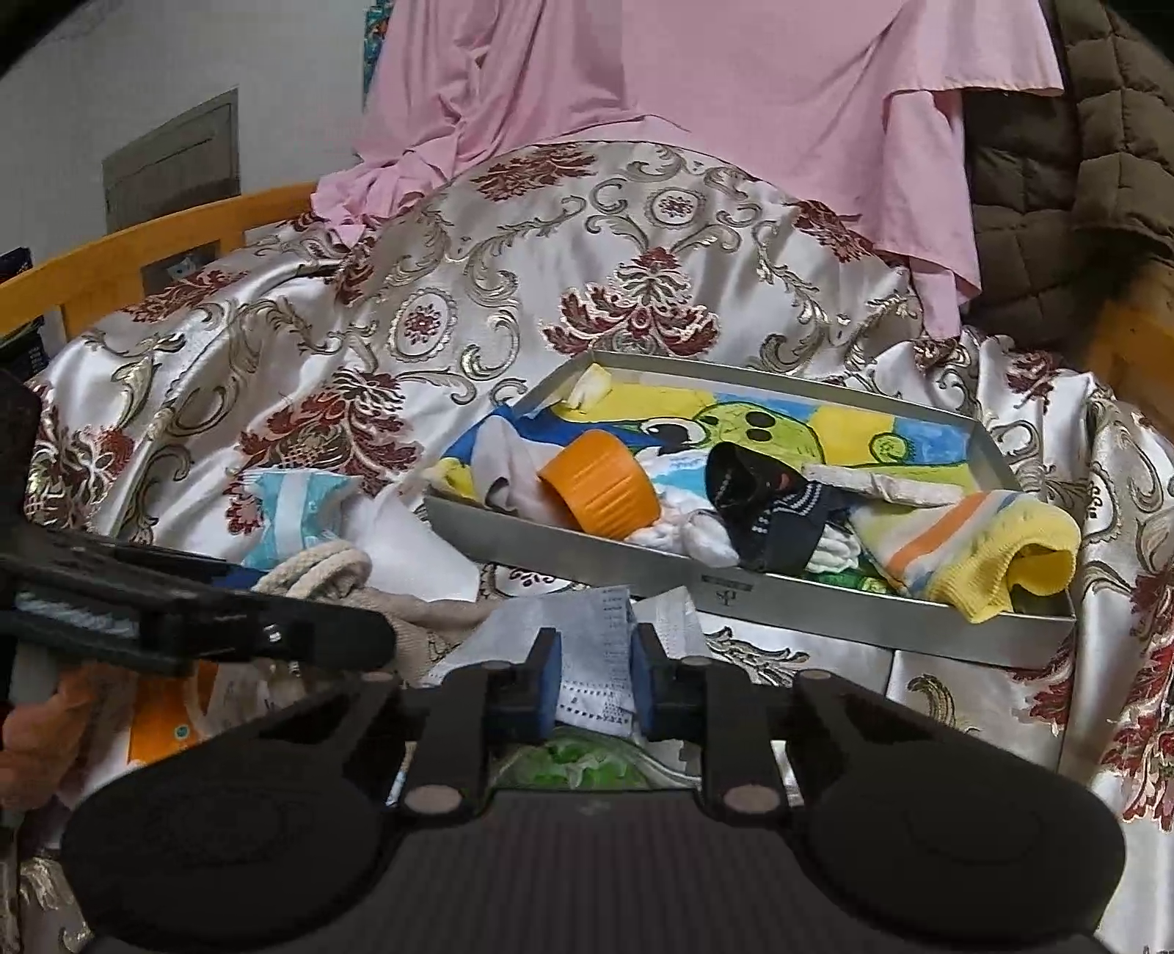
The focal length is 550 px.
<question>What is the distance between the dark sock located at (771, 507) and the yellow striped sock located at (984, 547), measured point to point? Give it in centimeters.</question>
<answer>Roughly 10.6 cm.</answer>
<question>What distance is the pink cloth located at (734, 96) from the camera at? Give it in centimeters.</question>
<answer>Its depth is about 69.5 cm.</answer>
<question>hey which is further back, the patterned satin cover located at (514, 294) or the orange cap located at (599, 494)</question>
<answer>It would be the patterned satin cover.</answer>
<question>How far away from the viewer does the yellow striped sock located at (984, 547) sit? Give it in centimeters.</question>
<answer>Roughly 20.3 cm.</answer>
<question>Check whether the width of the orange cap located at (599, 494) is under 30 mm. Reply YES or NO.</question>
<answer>NO</answer>
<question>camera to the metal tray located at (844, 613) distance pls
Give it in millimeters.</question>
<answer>Roughly 223 mm from the viewpoint.</answer>
